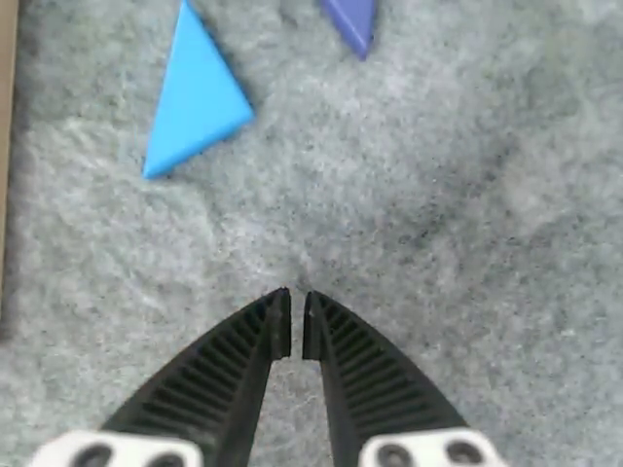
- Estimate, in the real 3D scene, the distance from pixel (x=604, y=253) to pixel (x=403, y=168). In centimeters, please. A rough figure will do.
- 7 centimetres.
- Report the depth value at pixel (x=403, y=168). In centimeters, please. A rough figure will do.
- 13 centimetres.
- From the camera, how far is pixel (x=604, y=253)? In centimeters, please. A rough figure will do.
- 14 centimetres.
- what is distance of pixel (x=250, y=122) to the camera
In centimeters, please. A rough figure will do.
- 13 centimetres.
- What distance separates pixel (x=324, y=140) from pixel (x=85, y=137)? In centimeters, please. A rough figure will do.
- 7 centimetres.
